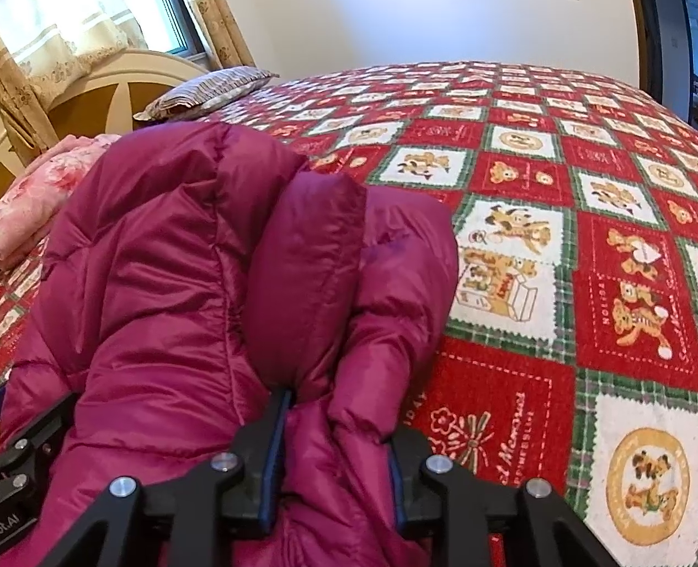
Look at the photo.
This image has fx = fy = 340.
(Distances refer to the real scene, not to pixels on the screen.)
1. I'm wondering how far the spot at [233, 69] is from the spot at [494, 411]. Roughly is fine.
Straight line: 1.51 meters.
2. how far away is the spot at [185, 458] from the checked bedspread at pixel [582, 269]
Roughly is fine.
roughly 0.23 meters
3. Can you tell how far the spot at [416, 476] is from the camera? Roughly is fine.
The spot at [416, 476] sits about 0.07 meters away.
4. How far back from the lens is the checked bedspread at pixel [582, 269]? Roughly is fine.
The checked bedspread at pixel [582, 269] sits about 0.18 meters away.
5. What depth would a depth sensor at the camera report for the spot at [503, 59]? Roughly is fine.
Close to 1.37 meters.
